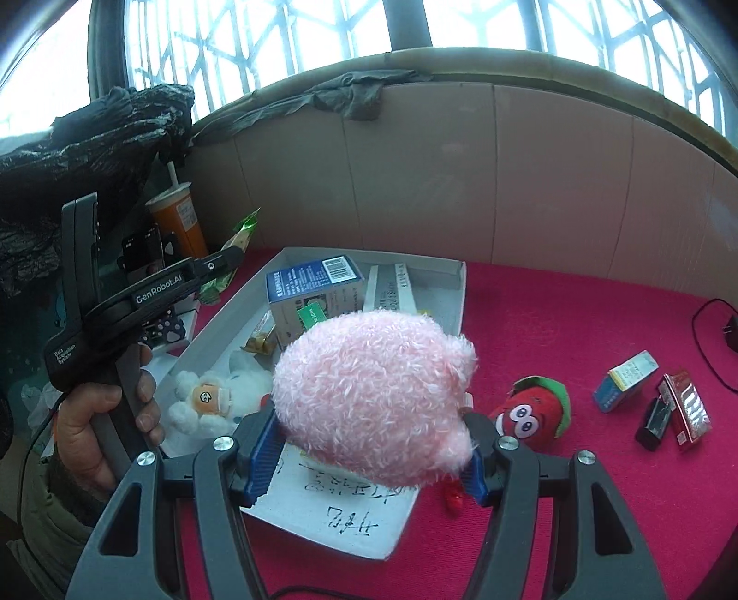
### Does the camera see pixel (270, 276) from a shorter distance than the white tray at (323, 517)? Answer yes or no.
No

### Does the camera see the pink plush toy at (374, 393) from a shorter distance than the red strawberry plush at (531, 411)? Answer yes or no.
Yes

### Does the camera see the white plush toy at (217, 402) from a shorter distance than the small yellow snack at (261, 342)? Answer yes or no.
Yes

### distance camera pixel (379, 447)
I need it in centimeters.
Approximately 7.7 cm.

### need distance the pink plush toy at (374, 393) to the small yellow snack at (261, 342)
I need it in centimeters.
Roughly 22.3 cm.

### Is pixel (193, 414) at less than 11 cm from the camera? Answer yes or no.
No

